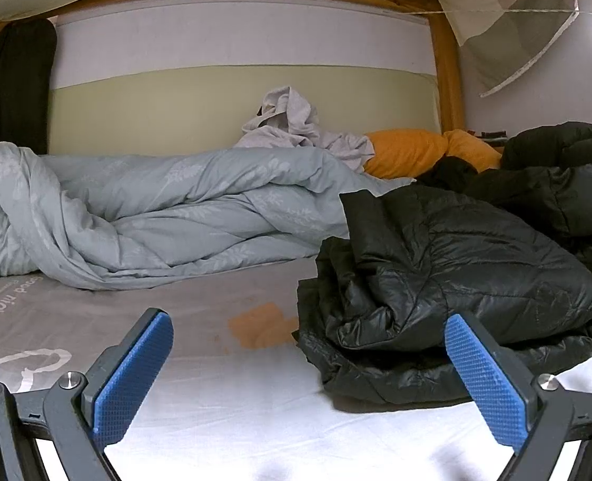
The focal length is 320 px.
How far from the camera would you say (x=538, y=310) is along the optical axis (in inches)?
7.46

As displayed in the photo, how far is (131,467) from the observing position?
0.549ft

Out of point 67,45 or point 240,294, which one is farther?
point 67,45

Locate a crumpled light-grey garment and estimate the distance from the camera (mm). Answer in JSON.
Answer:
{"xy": [293, 126], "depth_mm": 821}

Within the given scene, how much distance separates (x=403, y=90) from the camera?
1.05 metres

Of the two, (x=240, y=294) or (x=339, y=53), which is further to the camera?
(x=339, y=53)

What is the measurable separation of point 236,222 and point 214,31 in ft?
2.27

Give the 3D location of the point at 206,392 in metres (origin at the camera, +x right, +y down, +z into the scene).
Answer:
(-0.081, 0.138, 0.262)

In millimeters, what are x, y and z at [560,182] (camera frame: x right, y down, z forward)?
(337, -68, 308)

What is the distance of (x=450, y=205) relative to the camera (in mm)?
287

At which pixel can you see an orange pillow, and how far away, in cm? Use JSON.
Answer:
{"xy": [406, 152], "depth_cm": 87.6}

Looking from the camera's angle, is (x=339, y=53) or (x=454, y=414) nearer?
(x=454, y=414)

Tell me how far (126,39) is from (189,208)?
70.9 centimetres

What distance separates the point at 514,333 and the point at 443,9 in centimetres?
122.2

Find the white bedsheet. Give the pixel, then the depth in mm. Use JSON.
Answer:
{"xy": [256, 472], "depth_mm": 175}

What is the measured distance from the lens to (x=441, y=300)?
195 millimetres

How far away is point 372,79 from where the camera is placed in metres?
1.01

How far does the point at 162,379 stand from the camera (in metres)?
0.28

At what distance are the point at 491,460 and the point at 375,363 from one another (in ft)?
0.37

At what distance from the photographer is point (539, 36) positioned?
0.56 meters
